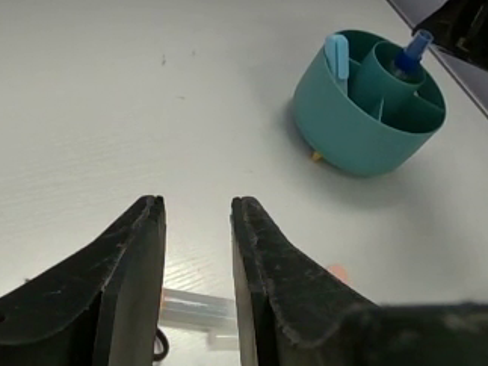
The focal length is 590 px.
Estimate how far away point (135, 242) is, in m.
0.11
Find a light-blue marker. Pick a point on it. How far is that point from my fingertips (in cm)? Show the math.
Where the fingertips would meet: pixel (195, 206), depth ~ 14.9 cm
Light-blue marker: pixel (337, 53), depth ~ 59.1 cm
Forward = object depth - fingertip depth = 59.1 - 14.9 = 44.2 cm
Right of the fingertips ~ 12.4 cm
Down from the fingertips ~ -10.4 cm
Distance = sqrt(forward**2 + right**2 + down**2) = sqrt(44.2**2 + 12.4**2 + (-10.4)**2) = 47.1 cm
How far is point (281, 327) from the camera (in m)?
0.07
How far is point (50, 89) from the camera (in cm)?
55.2
